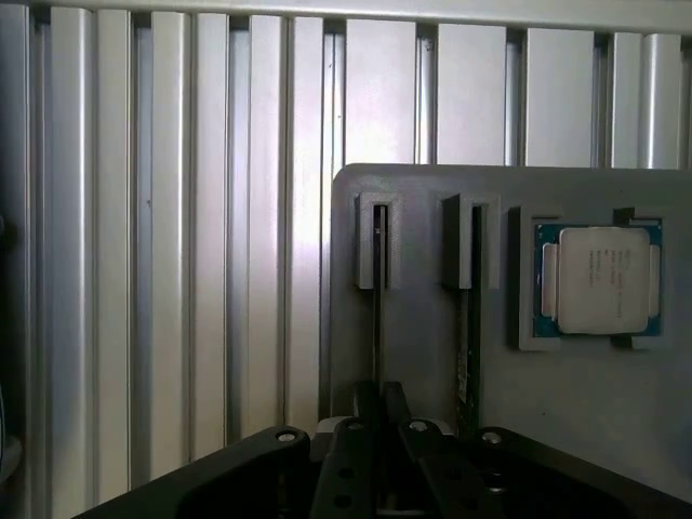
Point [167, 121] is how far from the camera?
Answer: Around 7.0 inches
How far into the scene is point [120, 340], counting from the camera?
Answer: Around 7.0 inches
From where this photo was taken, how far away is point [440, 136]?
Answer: Around 7.2 inches
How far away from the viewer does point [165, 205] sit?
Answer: Around 7.0 inches
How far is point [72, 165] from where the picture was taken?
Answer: Around 6.9 inches
